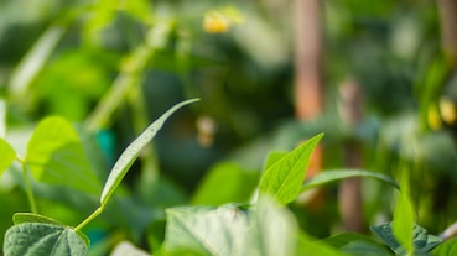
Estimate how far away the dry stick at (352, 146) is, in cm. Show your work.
Edges: (350, 78), (350, 231)
Actual size ≈ 13.6 cm
Size in pixels = 231 − 78 = 153 px
Focal length ≈ 2430 px
Distance = focal length × actual size ÷ size in pixels = 2430 × 13.6 ÷ 153 = 216.0 cm
